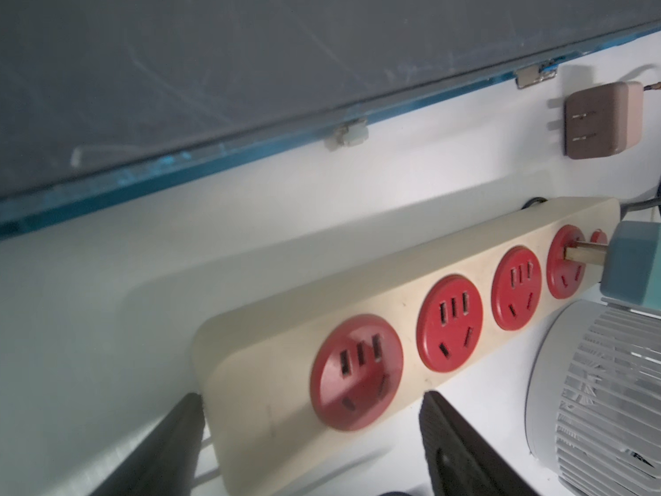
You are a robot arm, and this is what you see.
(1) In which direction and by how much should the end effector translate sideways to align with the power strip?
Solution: Left by 1.5 centimetres.
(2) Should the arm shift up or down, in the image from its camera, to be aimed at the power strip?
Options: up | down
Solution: up
